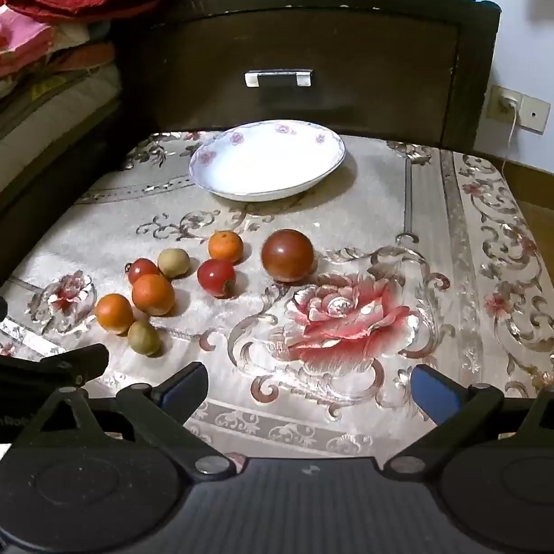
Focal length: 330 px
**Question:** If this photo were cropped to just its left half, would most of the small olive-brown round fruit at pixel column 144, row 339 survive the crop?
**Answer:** yes

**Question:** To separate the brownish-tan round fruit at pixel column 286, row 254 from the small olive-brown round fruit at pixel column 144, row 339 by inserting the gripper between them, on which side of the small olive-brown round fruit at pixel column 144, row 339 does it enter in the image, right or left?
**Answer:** right

